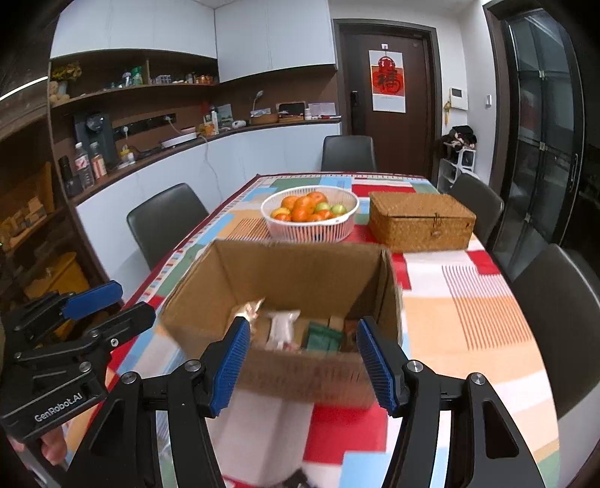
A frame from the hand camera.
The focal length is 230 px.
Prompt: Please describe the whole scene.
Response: A gripper with blue-tipped fingers is held over a table with a colorful patchwork cloth, facing an open box with a few small items inside. A basket of fruit and a woven lidded box sit further back, with dark chairs around the table. Behind them are white cabinets, cluttered shelves and a dark door with a red decoration.

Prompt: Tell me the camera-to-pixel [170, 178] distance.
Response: ~43.9 in

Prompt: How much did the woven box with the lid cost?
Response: The photo doesn't show what the woven box cost, so I can't tell.

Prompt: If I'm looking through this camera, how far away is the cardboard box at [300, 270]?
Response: ~12.0 in

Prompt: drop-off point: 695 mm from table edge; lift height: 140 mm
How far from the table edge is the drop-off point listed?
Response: The drop-off point is listed as 695 mm from the table edge.

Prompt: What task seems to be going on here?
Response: Packing or unpacking a cardboard box

